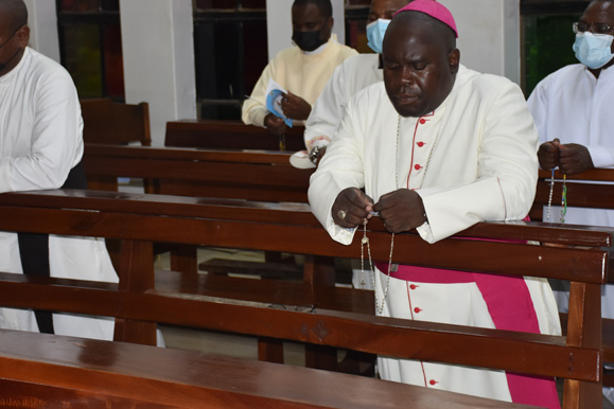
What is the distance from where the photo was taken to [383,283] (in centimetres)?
347

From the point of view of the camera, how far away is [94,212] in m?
3.72

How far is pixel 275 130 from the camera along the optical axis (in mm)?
6021

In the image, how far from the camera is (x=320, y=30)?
619 cm

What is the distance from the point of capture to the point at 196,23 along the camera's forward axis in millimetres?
9007

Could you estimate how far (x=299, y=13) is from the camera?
6.15m

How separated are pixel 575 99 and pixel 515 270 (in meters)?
2.33

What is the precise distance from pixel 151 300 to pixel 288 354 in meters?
1.82

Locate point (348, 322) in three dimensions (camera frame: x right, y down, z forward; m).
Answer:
(0.14, 0.39, 3.15)

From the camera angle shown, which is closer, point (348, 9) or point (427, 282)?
point (427, 282)

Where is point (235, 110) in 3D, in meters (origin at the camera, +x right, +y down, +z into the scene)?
(-0.67, -0.89, 8.97)

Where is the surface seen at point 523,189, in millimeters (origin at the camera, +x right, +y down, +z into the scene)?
(705, -50, 3119)

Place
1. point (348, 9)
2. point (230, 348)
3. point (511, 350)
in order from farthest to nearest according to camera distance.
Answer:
point (348, 9) > point (230, 348) > point (511, 350)

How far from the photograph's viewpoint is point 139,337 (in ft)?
12.3

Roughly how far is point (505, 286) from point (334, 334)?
63 cm

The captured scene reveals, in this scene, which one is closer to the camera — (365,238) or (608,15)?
(365,238)

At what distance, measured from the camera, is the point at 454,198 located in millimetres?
2970

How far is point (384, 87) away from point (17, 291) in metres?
1.73

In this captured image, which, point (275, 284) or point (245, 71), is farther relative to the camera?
point (245, 71)

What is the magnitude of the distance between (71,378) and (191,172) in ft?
10.8

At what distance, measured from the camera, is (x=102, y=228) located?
3.71 metres

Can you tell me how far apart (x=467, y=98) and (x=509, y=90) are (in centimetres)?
15

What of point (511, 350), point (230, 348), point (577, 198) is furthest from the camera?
point (230, 348)
